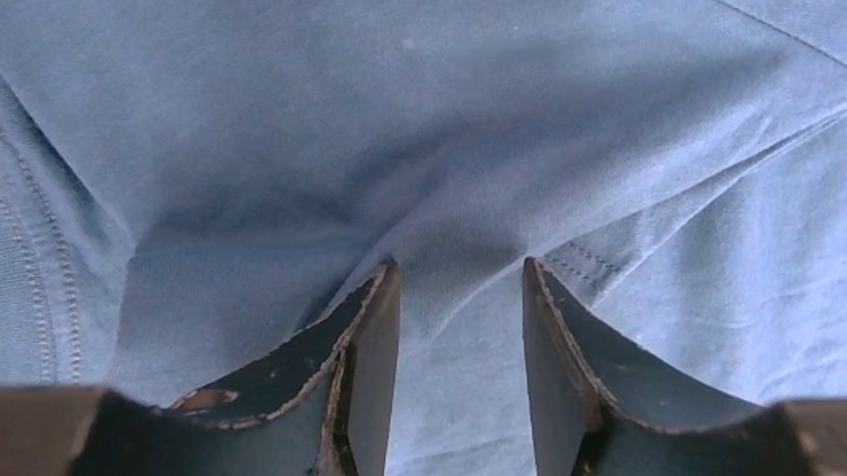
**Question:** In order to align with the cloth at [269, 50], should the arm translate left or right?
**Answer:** Confirmed: left.

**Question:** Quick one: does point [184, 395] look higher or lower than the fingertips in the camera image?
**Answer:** In the camera image, point [184, 395] appears lower than the fingertips.

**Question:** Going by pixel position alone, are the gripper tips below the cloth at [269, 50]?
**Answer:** Yes.

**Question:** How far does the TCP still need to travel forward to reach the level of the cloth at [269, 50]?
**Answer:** I'd say 3.9cm.

